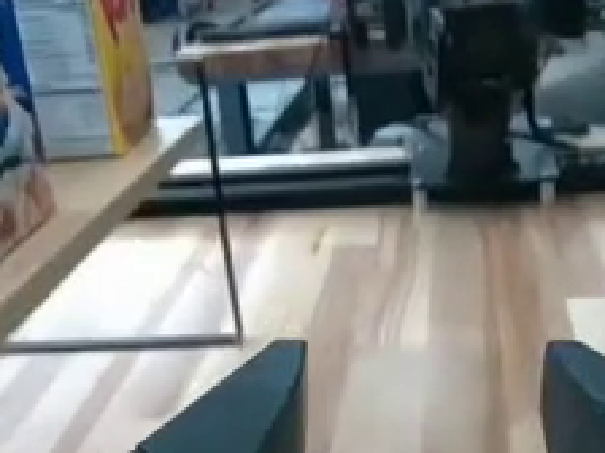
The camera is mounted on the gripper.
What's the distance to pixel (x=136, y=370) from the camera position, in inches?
21.3
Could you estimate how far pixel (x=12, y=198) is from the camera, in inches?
12.9
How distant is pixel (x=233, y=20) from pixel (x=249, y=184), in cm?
142.4
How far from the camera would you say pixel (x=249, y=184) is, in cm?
82.1
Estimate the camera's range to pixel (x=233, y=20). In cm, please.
216.1
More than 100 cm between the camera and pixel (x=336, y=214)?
no
